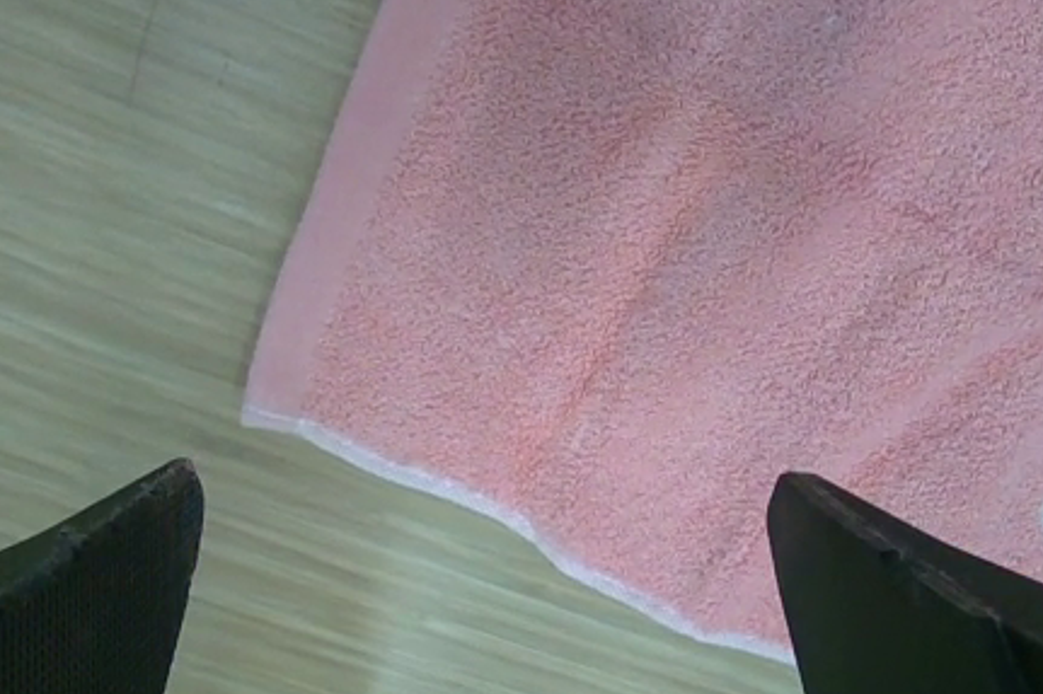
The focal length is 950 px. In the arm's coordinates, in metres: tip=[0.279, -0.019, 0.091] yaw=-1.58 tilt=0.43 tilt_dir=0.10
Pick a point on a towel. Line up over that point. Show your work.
Towel: at (821, 126)
Spot straight below the gripper: (514, 296)
Offset right in the image: about 0.065 m
Offset up in the image: about 0.041 m
Image right, in the arm's axes = (cos(yaw), sin(yaw)) = (cos(-1.58), sin(-1.58)) = (-0.009, -1.000)
Image up, in the arm's axes = (-sin(yaw), cos(yaw)) = (1.000, -0.009)
Move = offset right * image right + offset up * image up = 0.065 * (-0.009, -1.000) + 0.041 * (1.000, -0.009) = (0.040, -0.065) m
Target = tip + move = (0.279, -0.019) + (0.040, -0.065) = (0.319, -0.084) m
Distance to move = sqrt(0.040^2 + (-0.065)^2) = 0.076 m
Lined up already (within 0.02 m)? 0.076 >= 0.02, so no
